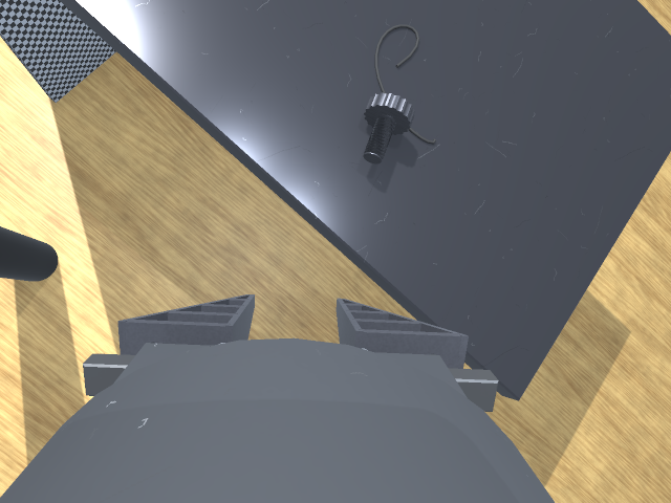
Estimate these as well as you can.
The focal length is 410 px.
- distance camera to the surface at (473,153): 460 millimetres
- the bolt at (386,122) distance from lens: 396 millimetres
- shallower of the surface at (318,126) and the surface at (624,115): The surface at (318,126)
- lens-to-surface at (642,51) distance: 555 millimetres
- measured distance the surface at (5,305) to the bolt at (386,122): 901 millimetres
- measured depth of the surface at (250,97): 393 millimetres
